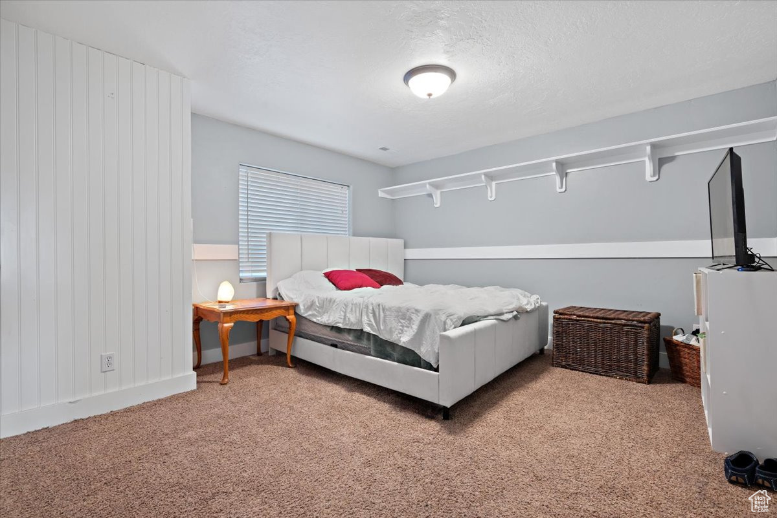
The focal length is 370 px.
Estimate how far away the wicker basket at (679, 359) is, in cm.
267.6
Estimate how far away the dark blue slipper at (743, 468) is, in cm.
151.4
